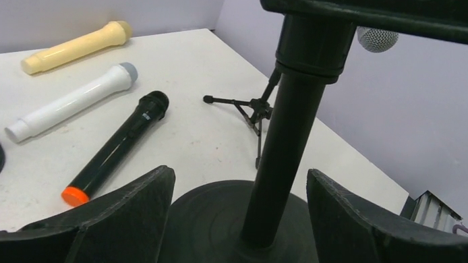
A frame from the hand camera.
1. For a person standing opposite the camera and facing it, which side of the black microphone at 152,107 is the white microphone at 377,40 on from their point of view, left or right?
left
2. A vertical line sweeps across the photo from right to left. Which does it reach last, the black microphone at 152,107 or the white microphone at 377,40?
the black microphone
